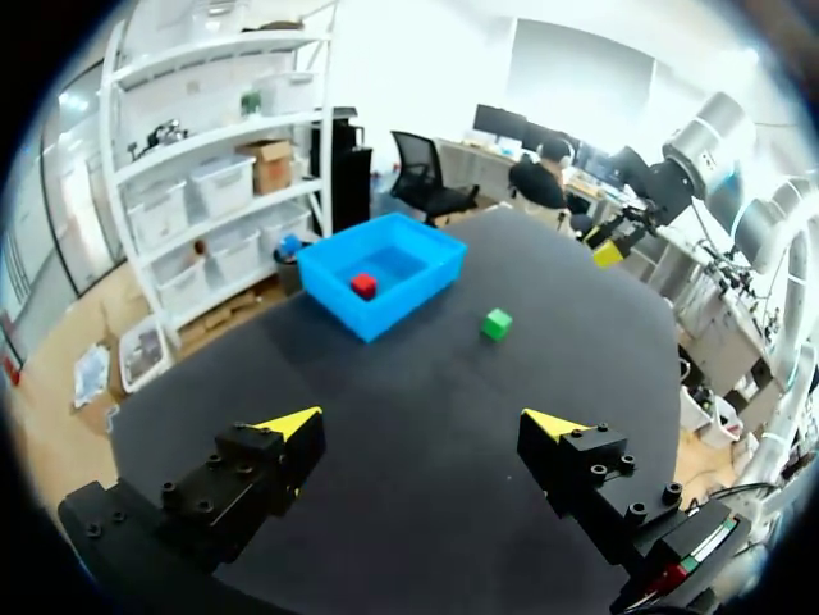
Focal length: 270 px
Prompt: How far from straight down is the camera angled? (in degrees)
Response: about 48°

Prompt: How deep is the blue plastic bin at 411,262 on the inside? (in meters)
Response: about 0.068 m

